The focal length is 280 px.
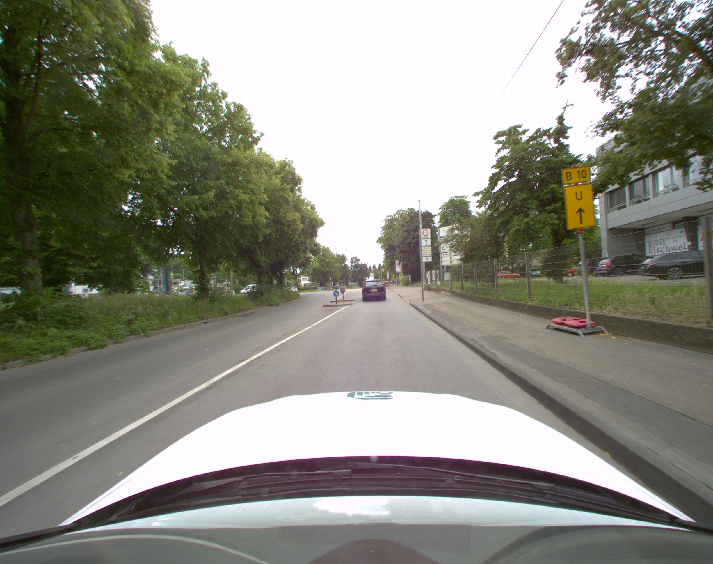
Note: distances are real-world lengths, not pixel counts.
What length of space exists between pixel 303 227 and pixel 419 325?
59.2ft

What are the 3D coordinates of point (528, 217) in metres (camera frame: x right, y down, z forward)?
(9.10, -3.34, 14.57)

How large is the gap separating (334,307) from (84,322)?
11082 mm

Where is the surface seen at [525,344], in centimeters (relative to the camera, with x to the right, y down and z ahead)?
(345, 126, 561)

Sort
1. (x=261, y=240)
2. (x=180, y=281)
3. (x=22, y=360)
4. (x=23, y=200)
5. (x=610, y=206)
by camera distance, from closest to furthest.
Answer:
(x=22, y=360), (x=23, y=200), (x=261, y=240), (x=610, y=206), (x=180, y=281)

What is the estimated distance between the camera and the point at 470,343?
20.5 ft

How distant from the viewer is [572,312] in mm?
6759

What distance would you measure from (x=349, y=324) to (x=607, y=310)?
7.34 meters

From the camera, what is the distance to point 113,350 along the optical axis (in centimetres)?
789

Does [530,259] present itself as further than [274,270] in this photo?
No

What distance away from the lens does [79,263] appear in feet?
66.1

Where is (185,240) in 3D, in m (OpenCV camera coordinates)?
(-8.71, -2.09, 14.78)

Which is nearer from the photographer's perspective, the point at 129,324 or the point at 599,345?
the point at 599,345

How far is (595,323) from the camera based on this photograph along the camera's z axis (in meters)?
6.03

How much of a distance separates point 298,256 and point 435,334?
30.7m

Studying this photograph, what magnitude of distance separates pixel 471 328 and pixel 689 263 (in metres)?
4.40

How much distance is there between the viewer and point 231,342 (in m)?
8.16

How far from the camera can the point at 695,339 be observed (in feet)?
13.4

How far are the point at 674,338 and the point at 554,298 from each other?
376cm

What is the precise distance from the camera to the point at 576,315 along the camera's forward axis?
6.61m

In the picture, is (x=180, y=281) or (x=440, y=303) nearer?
(x=440, y=303)

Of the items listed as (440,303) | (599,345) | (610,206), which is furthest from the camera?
(610,206)

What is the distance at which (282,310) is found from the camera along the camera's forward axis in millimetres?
17862
